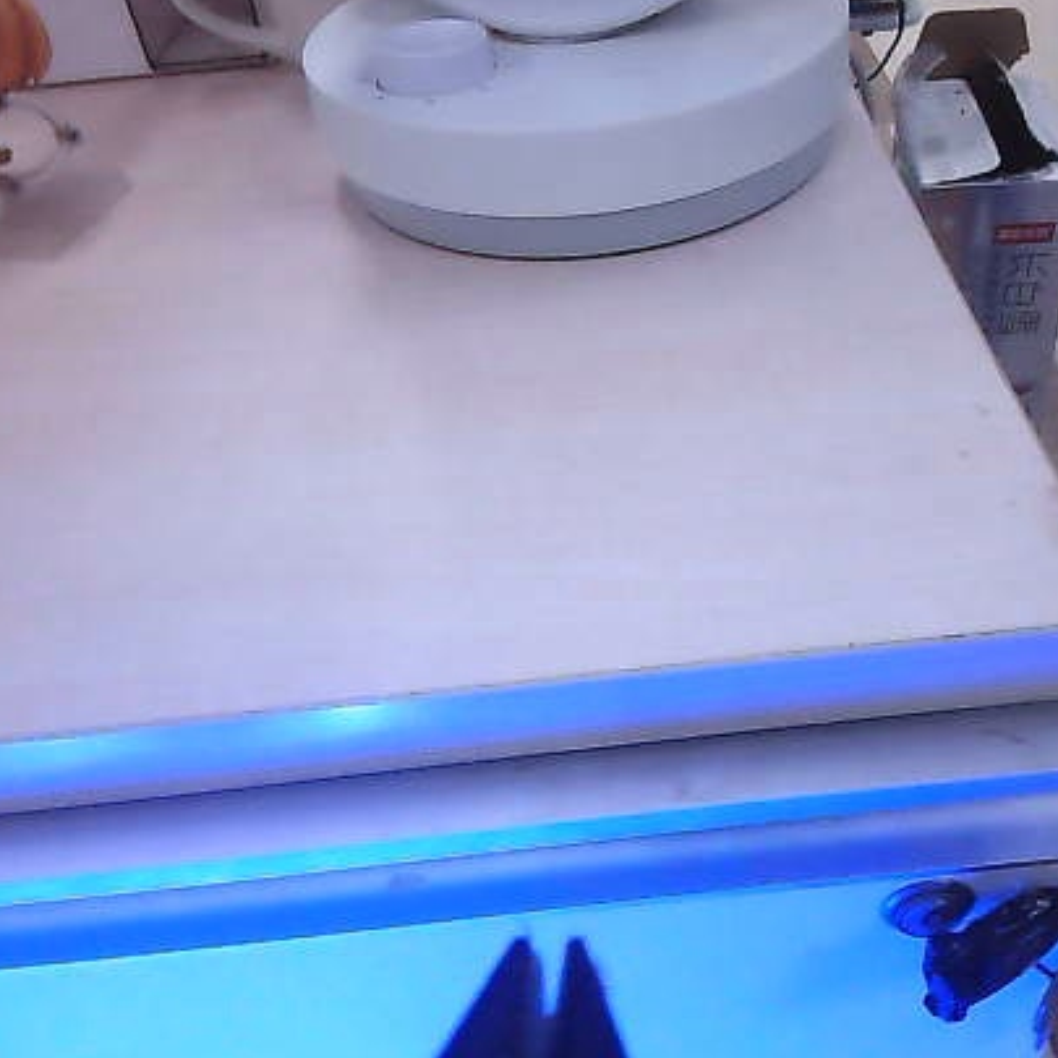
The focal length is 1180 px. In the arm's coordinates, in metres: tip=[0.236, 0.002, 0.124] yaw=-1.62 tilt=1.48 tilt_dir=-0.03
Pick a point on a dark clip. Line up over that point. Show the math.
Dark clip: pixel (991, 939)
Going straight down, the gripper lands: below the picture
Offset right in the picture ~ 0.069 m
Offset up in the picture ~ 0.117 m
Picture right, in the arm's axes = (cos(yaw), sin(yaw)) = (cos(-1.62), sin(-1.62)) = (-0.049, -0.999)
Picture up, in the arm's axes = (-sin(yaw), cos(yaw)) = (0.999, -0.049)
Move = offset right * picture right + offset up * picture up = 0.069 * (-0.049, -0.999) + 0.117 * (0.999, -0.049) = (0.114, -0.075) m
Goal = tip + move = (0.236, 0.002) + (0.114, -0.075) = (0.350, -0.073) m
Distance to move = sqrt(0.114**2 + (-0.075)**2) = 0.136 m
Lined up to begin with (within 0.02 m)? 0.136 >= 0.02, so no
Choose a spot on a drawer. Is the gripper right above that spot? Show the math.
Drawer: pixel (116, 1020)
Going straight down, the gripper lands: below the picture
Offset right in the picture ~ -0.152 m
Offset up in the picture ~ 0.106 m
Picture right, in the arm's axes = (cos(yaw), sin(yaw)) = (cos(-1.62), sin(-1.62)) = (-0.049, -0.999)
Picture up, in the arm's axes = (-sin(yaw), cos(yaw)) = (0.999, -0.049)
Move = offset right * picture right + offset up * picture up = -0.152 * (-0.049, -0.999) + 0.106 * (0.999, -0.049) = (0.113, 0.147) m
Goal = tip + move = (0.236, 0.002) + (0.113, 0.147) = (0.349, 0.149) m
Distance to move = sqrt(0.113**2 + 0.147**2) = 0.185 m
Lined up (within 0.02 m)? 0.185 >= 0.02, so no
